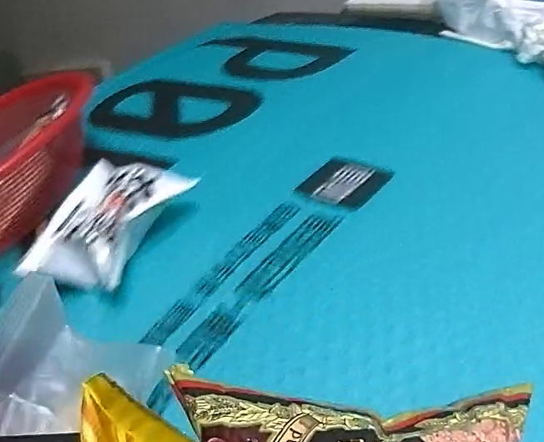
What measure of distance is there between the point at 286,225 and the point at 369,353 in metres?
0.085

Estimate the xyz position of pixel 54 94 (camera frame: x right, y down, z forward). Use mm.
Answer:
(-163, -103, 356)

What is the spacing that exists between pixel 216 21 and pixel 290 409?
0.707m

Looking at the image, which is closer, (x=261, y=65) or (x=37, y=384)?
(x=37, y=384)

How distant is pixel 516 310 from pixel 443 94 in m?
0.197

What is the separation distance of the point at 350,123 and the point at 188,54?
25.0 centimetres

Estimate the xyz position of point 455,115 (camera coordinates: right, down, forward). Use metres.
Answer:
(0.108, -0.070, 0.302)

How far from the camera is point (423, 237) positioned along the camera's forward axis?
8.51 inches

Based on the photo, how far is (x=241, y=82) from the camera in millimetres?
404

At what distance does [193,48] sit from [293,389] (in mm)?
426

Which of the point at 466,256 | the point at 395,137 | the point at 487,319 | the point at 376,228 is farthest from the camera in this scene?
the point at 395,137

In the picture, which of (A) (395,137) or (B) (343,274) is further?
(A) (395,137)

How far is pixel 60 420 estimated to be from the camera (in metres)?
0.137

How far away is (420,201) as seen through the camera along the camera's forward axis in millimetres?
237

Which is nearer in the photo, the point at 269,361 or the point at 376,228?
the point at 269,361

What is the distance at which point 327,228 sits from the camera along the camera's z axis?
23.3cm

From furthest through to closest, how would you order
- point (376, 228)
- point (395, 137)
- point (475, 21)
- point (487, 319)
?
point (475, 21) → point (395, 137) → point (376, 228) → point (487, 319)

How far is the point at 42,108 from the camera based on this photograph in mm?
365

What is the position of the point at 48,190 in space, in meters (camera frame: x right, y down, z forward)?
(-0.132, -0.025, 0.287)

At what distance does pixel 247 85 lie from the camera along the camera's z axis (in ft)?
1.297

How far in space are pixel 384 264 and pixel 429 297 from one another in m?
0.026

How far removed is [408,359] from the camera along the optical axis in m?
0.166

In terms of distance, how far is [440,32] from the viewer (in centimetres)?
43.2
